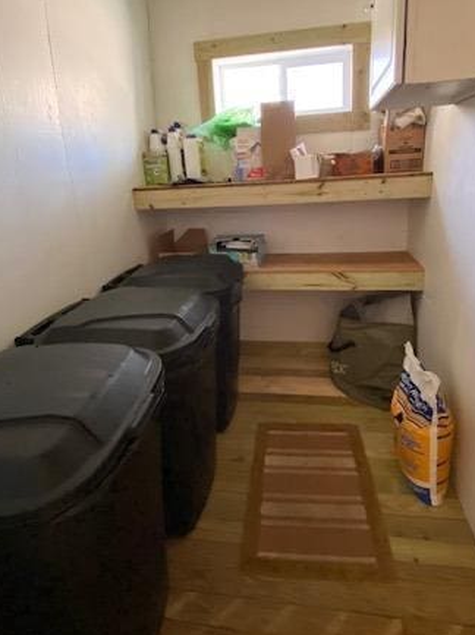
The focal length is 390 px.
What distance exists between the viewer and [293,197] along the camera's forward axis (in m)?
1.92

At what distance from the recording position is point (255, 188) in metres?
1.94

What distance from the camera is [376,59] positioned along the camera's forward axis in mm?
1246

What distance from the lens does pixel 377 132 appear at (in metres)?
2.14

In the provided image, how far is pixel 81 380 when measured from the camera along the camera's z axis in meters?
0.83

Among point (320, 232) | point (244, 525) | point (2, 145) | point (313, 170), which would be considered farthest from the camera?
point (320, 232)

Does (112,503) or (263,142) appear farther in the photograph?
(263,142)

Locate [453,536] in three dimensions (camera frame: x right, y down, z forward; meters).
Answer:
(0.73, 0.72, 1.36)

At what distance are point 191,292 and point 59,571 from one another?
0.91 meters

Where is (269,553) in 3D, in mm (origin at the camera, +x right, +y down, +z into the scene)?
(107, 763, 1361)

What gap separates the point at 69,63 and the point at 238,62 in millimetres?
1124

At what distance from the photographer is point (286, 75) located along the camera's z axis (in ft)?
7.24

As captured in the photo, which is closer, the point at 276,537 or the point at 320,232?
the point at 276,537

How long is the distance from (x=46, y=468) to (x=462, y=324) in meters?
1.35

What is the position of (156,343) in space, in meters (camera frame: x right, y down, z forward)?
(-0.23, 0.07, 1.13)

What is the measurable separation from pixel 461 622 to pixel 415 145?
1.87 metres

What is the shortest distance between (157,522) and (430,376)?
1012 mm

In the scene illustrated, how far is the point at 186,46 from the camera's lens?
2197 mm

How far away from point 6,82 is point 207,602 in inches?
68.2

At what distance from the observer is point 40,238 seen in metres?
1.41

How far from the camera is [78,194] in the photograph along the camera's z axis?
1.61 meters

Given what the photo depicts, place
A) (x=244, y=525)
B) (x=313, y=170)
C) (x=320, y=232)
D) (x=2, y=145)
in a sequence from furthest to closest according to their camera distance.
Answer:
(x=320, y=232) > (x=313, y=170) > (x=244, y=525) > (x=2, y=145)
